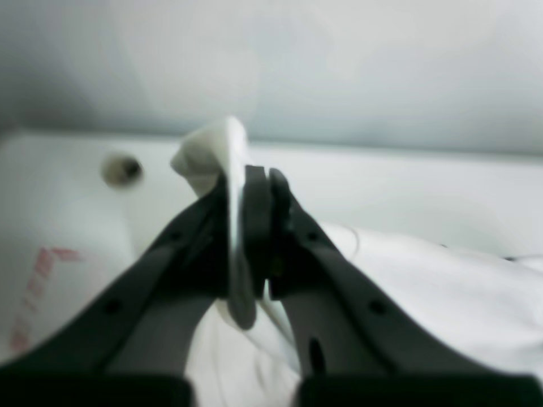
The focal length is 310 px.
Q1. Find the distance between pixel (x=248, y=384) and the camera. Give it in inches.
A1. Pixel (x=248, y=384) sits about 14.4in away.

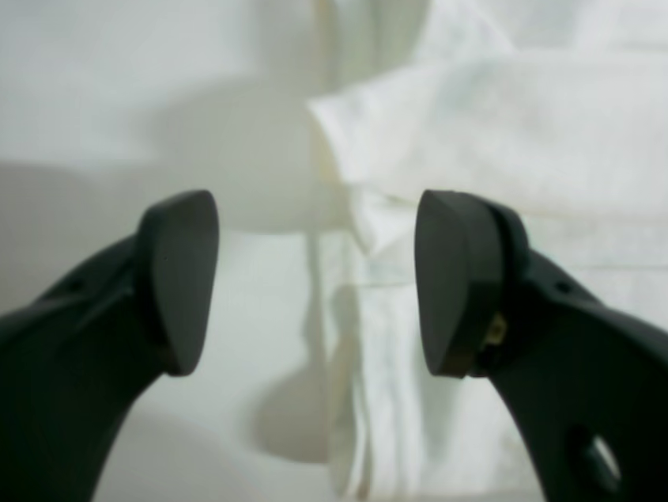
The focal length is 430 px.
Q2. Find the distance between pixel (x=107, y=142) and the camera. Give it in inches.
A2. Pixel (x=107, y=142) sits about 6.3in away.

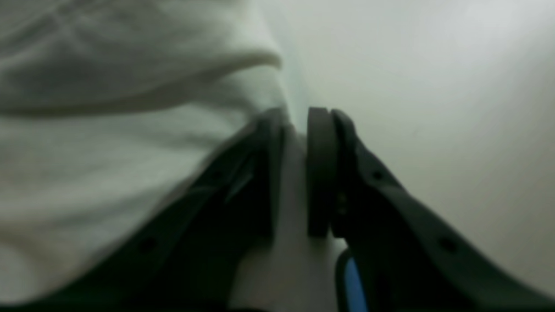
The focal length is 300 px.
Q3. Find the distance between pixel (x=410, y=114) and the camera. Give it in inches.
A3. Pixel (x=410, y=114) sits about 4.6in away.

